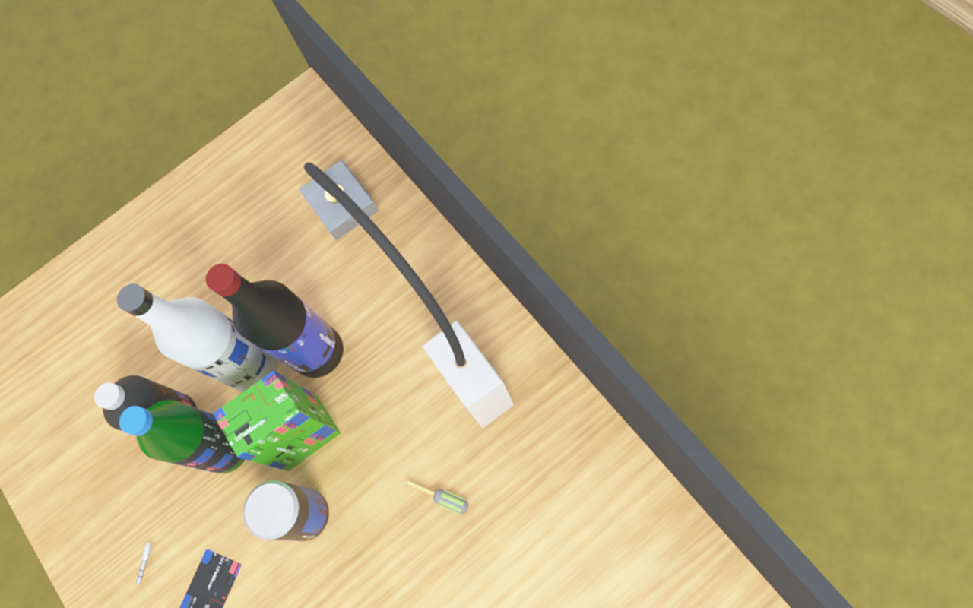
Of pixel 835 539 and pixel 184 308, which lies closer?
pixel 184 308

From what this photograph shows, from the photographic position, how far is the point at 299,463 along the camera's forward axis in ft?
3.346

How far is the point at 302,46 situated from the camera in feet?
3.748

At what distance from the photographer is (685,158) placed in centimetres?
196.6

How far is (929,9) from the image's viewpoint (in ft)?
6.601

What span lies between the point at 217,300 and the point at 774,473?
124.2cm

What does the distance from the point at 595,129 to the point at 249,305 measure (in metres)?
1.384

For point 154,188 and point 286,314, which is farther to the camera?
point 154,188

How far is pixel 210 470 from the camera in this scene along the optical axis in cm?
99.3

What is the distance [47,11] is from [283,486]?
7.067 ft

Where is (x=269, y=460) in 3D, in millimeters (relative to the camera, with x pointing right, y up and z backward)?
(-265, -191, -944)

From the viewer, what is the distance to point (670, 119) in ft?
6.575

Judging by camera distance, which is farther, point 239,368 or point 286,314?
point 239,368

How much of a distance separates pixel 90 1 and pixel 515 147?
142.0 cm

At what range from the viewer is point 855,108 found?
1.952 metres

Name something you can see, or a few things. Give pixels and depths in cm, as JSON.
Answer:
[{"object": "screwdriver", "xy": [445, 498], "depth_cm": 96.7}, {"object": "plug", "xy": [144, 562], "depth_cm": 99.9}]

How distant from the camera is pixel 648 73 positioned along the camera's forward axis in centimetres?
205.4

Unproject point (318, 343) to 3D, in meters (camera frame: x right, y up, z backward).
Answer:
(-0.210, -0.049, -0.972)
